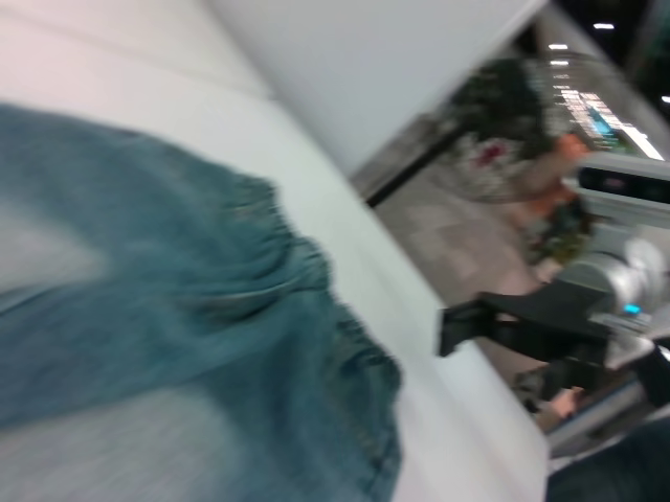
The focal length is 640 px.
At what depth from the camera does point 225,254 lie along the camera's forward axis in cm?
45.4

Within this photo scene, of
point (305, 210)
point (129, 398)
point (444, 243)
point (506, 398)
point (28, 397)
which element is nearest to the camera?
point (28, 397)

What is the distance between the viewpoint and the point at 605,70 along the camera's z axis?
6283 millimetres

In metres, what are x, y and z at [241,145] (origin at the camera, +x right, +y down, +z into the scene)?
(-0.091, -0.114, 0.670)

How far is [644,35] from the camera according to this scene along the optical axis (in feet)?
20.135

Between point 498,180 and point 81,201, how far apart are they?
12.897 feet

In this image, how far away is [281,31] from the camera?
91.2 cm

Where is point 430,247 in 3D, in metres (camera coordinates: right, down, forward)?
(0.596, -0.040, 3.706)

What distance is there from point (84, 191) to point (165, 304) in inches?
3.93

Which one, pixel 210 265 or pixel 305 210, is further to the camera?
pixel 305 210

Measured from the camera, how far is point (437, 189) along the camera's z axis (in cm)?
434.7

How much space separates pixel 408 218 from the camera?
148.00 inches

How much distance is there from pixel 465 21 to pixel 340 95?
19.0 cm

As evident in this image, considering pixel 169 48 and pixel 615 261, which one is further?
pixel 169 48

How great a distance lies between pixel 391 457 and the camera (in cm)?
42.8

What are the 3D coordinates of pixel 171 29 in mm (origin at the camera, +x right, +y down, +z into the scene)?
(-182, -261, 746)

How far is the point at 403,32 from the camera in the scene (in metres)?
0.857

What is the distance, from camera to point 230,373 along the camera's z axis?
369 mm

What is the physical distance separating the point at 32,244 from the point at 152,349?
3.43 inches

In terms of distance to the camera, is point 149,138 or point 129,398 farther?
point 149,138

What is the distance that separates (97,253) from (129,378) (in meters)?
0.098

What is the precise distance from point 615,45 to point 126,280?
685.7 cm

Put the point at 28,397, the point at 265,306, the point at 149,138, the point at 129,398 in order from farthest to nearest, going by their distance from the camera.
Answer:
the point at 149,138
the point at 265,306
the point at 129,398
the point at 28,397
